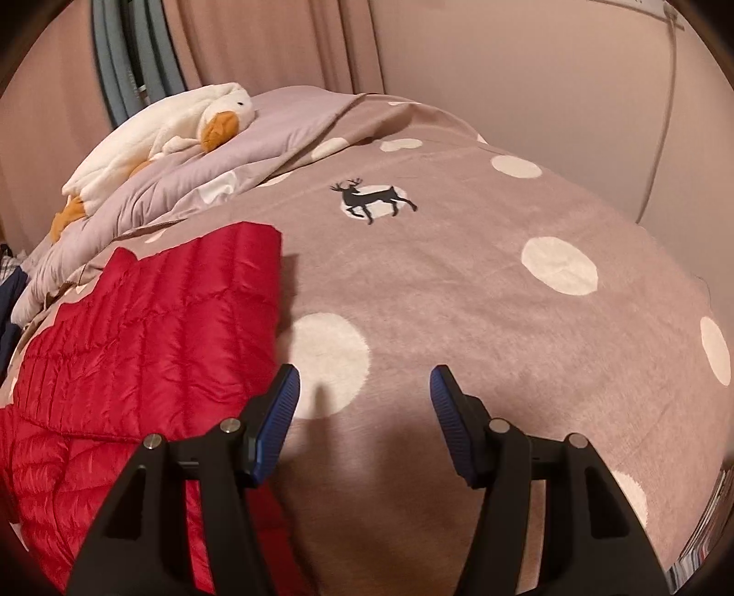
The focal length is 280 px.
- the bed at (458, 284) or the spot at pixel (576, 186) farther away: The spot at pixel (576, 186).
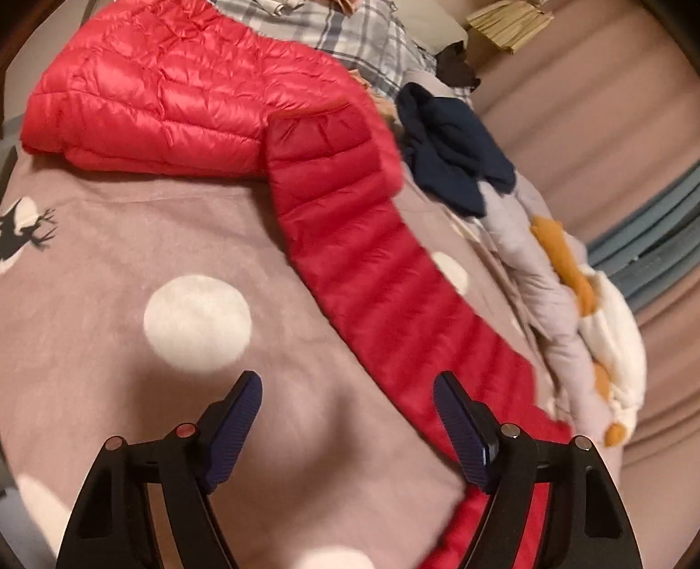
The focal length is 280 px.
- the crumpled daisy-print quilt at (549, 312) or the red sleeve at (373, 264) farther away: The crumpled daisy-print quilt.
